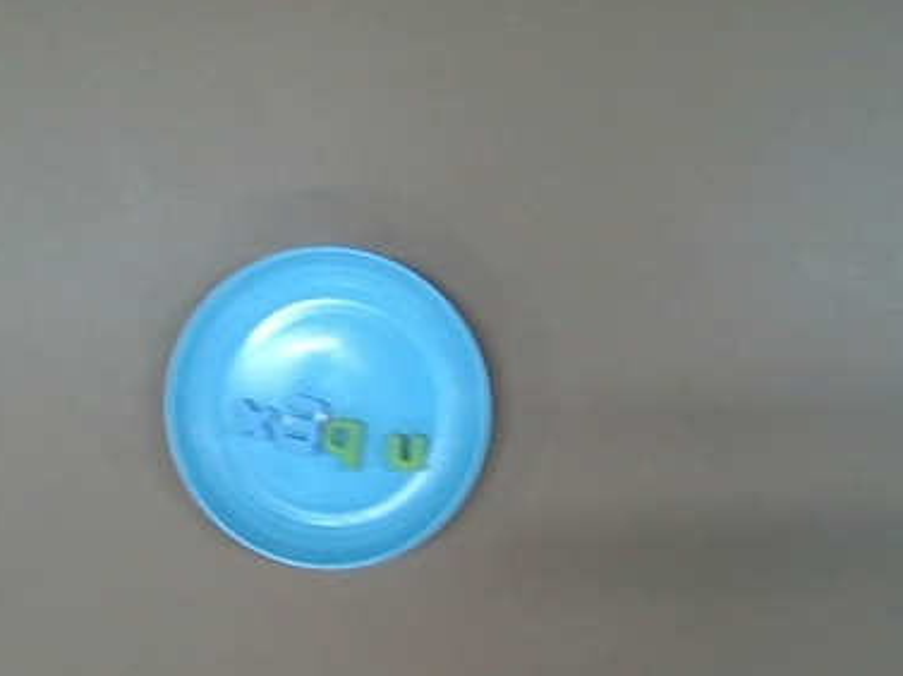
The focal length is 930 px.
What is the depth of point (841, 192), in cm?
56.4
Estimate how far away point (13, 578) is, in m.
0.626
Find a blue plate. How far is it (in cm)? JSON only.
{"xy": [329, 387], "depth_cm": 59.2}
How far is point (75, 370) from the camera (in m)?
0.605
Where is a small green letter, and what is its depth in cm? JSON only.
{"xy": [338, 435], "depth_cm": 59.4}
